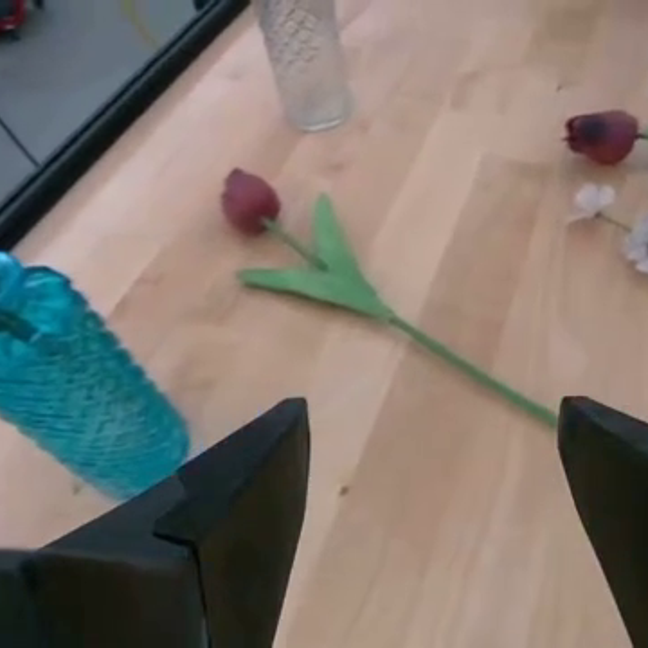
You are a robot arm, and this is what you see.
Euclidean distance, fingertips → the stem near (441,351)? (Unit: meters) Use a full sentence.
The distance from the fingertips to the stem near (441,351) is 0.206 m.

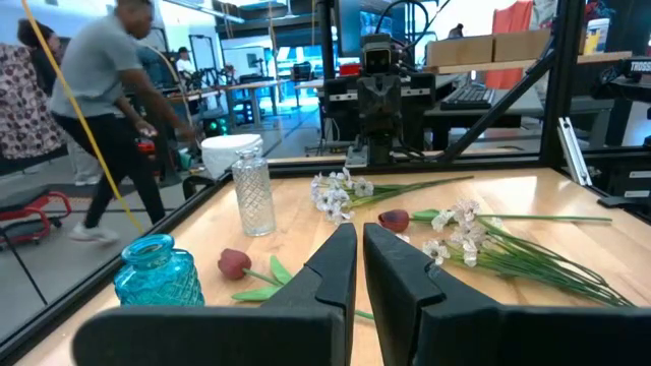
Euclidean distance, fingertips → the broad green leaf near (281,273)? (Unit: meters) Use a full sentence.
The distance from the fingertips to the broad green leaf near (281,273) is 0.306 m.

